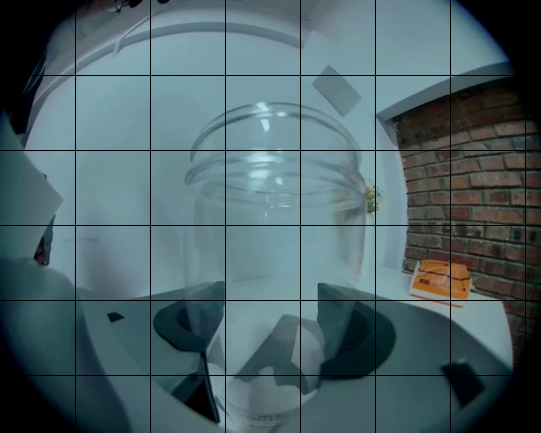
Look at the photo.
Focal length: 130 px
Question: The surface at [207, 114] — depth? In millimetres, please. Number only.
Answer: 350

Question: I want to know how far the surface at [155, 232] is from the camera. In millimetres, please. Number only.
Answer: 311

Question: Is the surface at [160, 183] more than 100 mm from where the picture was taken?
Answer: Yes

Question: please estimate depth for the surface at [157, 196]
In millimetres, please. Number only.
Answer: 314

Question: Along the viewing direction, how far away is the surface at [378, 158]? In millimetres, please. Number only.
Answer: 379

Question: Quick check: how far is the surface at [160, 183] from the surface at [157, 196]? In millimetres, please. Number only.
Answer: 43

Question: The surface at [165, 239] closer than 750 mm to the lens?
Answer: Yes

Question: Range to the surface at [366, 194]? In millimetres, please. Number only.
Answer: 340

